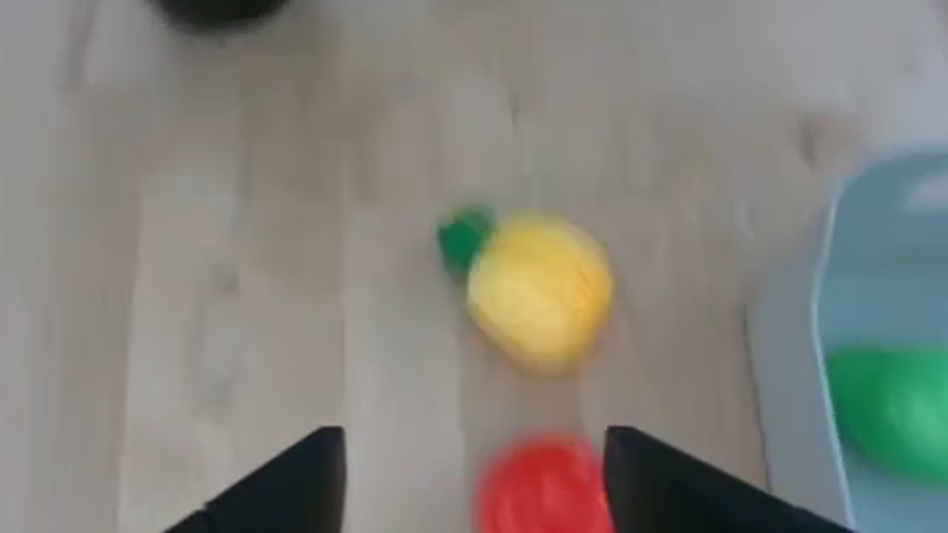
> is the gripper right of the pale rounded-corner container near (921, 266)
no
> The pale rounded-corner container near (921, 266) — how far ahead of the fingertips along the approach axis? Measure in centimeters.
15.8
